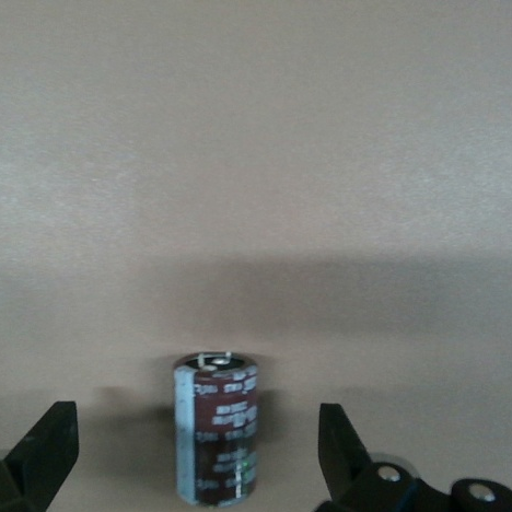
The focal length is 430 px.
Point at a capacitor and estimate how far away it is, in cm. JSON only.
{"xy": [214, 382], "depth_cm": 14.0}
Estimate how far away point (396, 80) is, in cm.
16.3
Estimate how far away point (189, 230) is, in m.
0.165
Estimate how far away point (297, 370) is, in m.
0.169
